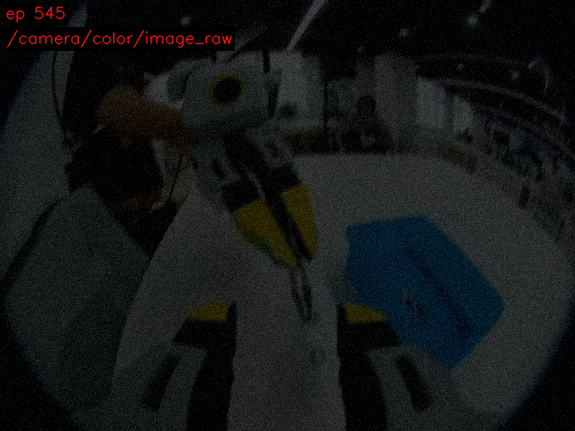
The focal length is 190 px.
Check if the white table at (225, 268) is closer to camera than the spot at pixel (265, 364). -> No.
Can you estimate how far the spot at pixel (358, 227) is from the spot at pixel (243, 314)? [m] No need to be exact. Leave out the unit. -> 0.15
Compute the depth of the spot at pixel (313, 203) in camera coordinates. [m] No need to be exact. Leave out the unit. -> 0.35
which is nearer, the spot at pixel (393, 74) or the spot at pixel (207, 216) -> spot at pixel (207, 216)
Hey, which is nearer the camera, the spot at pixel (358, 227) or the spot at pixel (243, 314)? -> spot at pixel (243, 314)
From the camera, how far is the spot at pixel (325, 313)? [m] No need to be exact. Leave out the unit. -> 0.16
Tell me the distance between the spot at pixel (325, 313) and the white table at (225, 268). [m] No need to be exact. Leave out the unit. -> 0.13
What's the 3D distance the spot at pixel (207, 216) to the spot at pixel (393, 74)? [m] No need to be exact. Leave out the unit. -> 4.39
